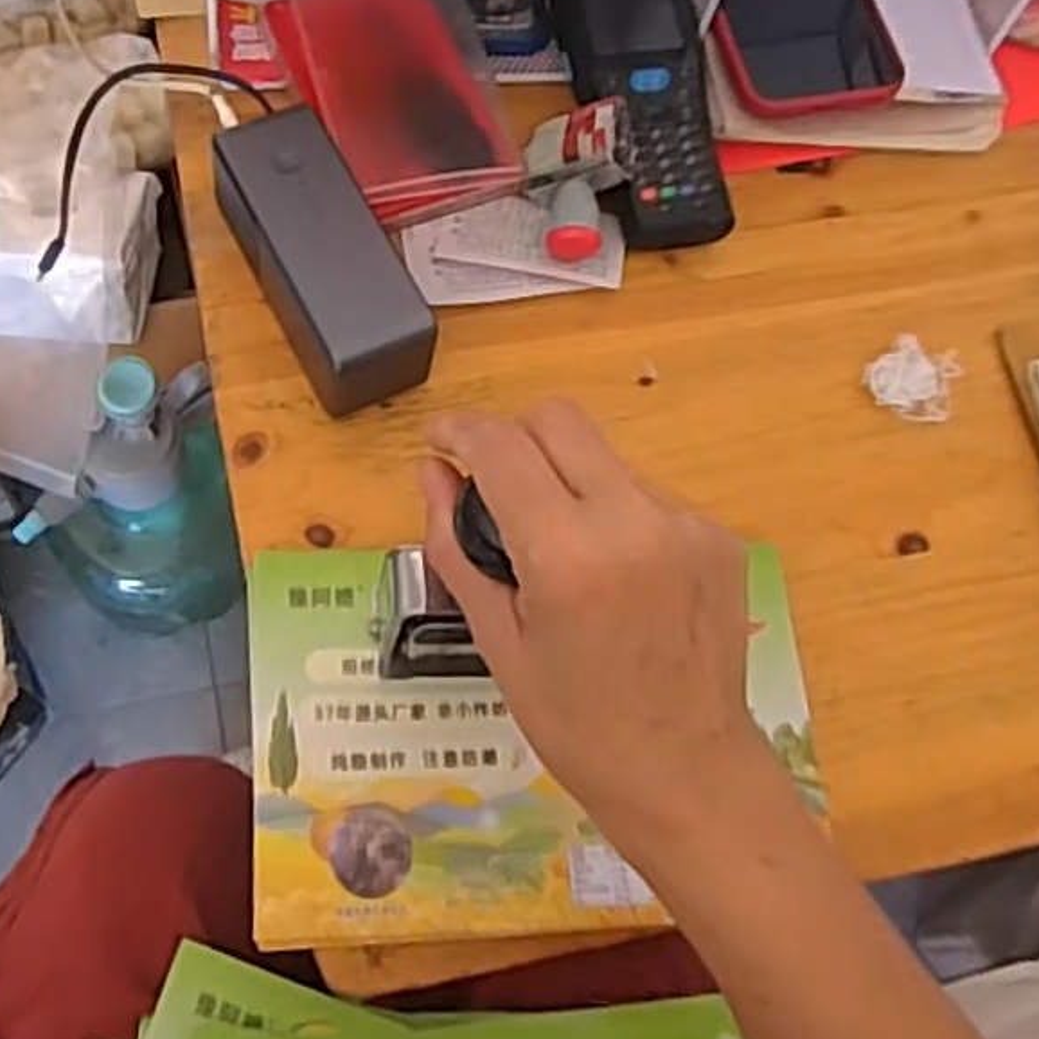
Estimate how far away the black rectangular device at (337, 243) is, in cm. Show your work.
Opposite edges: (250, 118), (398, 398)
Actual size ≈ 13.9 cm
Size in the image = √((398 - 250)² + (398 - 118)²) = 317 px
Focal length ≈ 1180 px
Depth = focal length · actual size / size in the image = 1180 · 13.9 / 317 = 51.7 cm
